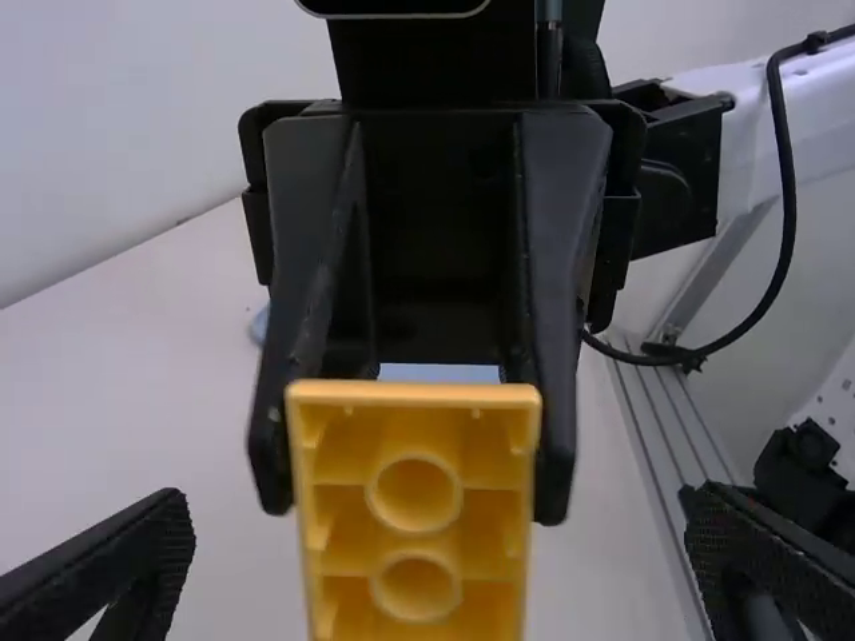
The scene depth at the block located at x=416, y=513 is 2.5 in.
Lining up the fingers on the block located at x=416, y=513 means moving them 0.1 in left and 0.9 in up.
